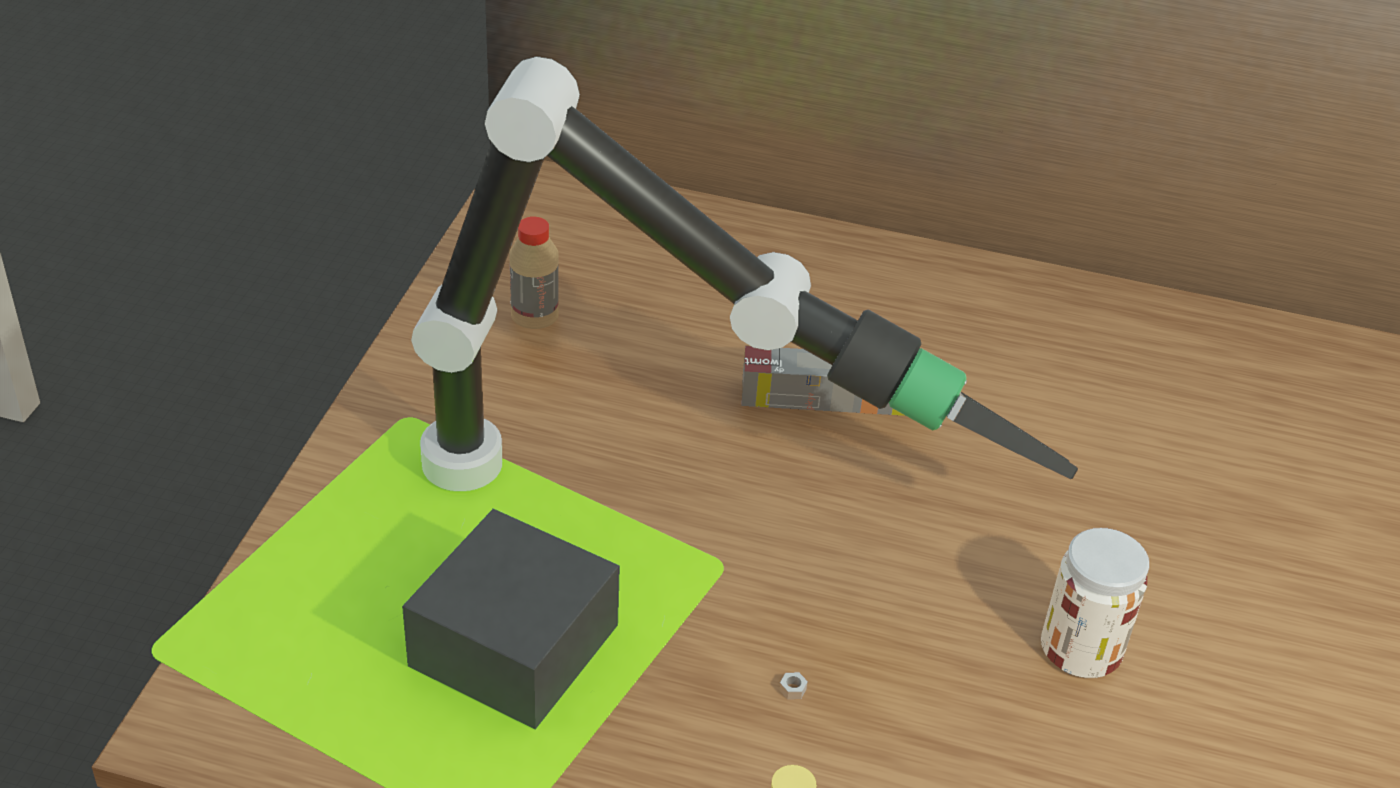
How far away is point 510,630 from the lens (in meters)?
1.368

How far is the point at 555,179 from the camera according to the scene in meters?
1.955

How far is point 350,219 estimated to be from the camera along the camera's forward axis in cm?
311.6

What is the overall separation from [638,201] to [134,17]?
2559 mm

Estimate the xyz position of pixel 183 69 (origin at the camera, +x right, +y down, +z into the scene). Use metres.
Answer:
(-1.011, -0.635, 3.452)

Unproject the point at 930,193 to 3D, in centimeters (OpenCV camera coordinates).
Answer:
(24.4, -21.3, 187.0)

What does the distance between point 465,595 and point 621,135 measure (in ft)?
2.308

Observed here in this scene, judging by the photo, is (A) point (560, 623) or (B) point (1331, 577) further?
(B) point (1331, 577)

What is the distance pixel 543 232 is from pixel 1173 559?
2.163 feet

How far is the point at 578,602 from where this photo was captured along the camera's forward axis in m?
1.393

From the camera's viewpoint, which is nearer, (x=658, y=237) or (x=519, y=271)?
(x=658, y=237)

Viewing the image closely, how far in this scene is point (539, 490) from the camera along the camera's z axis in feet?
5.217

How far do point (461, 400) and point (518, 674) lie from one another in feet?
0.916

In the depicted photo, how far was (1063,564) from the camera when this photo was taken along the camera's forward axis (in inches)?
55.97

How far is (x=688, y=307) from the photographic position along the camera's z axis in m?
1.798

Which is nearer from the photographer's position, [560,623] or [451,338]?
[560,623]

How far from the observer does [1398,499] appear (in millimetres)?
1640
